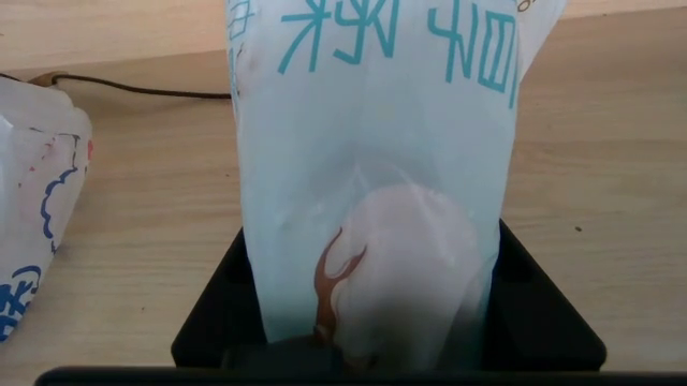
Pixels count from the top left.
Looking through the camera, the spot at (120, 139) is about 30.7 centimeters away.
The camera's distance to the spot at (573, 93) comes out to 30.4 centimeters.
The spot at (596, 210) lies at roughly 21.6 centimeters from the camera.
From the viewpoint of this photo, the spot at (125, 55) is 43.0 centimeters away.
